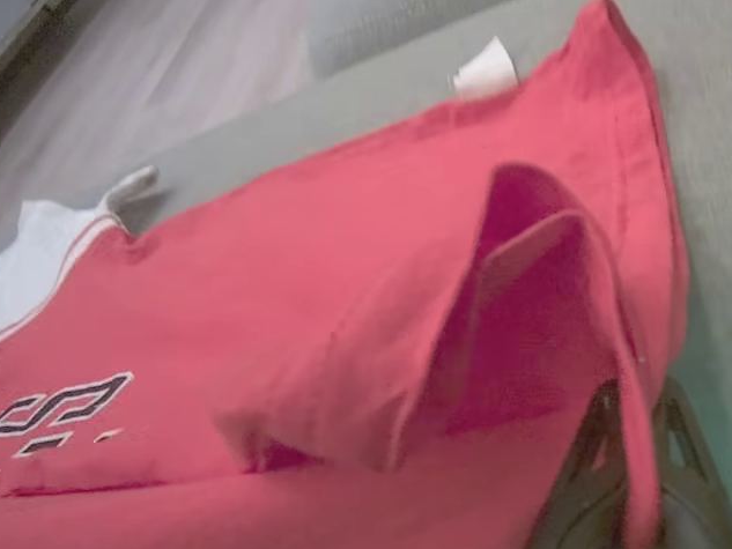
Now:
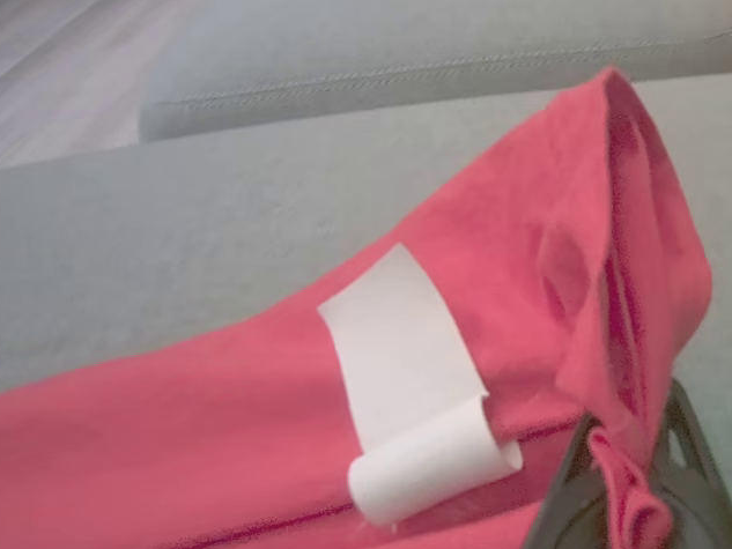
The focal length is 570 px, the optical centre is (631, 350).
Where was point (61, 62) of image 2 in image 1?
[217, 33]
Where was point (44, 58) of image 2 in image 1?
[202, 32]
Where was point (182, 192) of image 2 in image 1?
[385, 106]
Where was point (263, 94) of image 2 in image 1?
[412, 7]
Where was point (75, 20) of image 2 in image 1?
out of view
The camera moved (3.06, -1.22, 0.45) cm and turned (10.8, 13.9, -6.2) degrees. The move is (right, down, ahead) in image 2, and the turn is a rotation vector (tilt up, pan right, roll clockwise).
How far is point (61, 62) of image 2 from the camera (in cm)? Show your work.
In image 1: (217, 33)
Lens distortion: too large to triangulate
Estimated depth ≈ 136.7 cm
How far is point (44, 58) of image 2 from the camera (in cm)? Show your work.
In image 1: (202, 32)
Lens distortion: too large to triangulate
Estimated depth ≈ 140.2 cm
